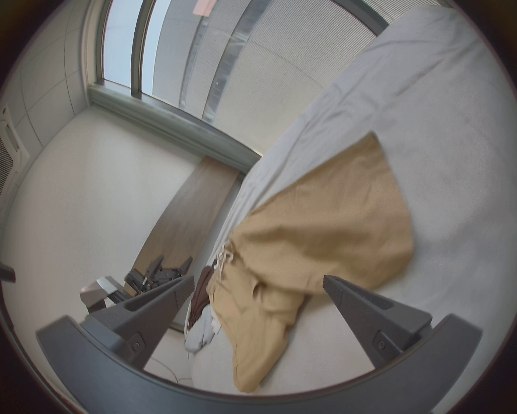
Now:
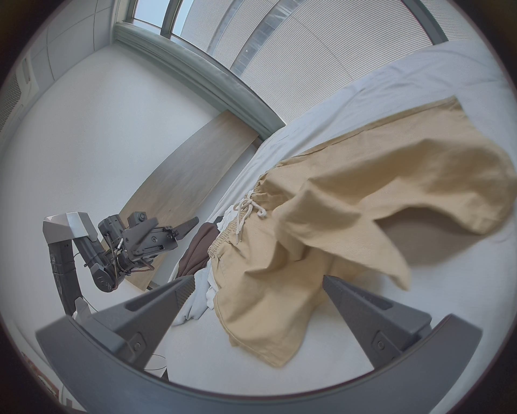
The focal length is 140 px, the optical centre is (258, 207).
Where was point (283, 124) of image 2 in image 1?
[257, 158]
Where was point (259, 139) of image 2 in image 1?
[241, 174]
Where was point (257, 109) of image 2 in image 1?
[232, 150]
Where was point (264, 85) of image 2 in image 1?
[233, 127]
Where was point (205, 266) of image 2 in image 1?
[208, 303]
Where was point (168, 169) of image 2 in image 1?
[166, 222]
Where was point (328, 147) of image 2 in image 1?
[277, 200]
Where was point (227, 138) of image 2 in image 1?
[211, 182]
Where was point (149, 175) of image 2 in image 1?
[151, 230]
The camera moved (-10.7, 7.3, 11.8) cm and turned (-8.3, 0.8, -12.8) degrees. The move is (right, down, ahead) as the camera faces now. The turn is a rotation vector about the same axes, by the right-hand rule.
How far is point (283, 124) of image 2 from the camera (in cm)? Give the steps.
Same point in image 1: (257, 158)
Lens distortion: too large to triangulate
Estimated depth ≈ 107.1 cm
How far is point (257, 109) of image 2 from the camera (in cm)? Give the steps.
Same point in image 1: (232, 150)
Lens distortion: too large to triangulate
Estimated depth ≈ 99.9 cm
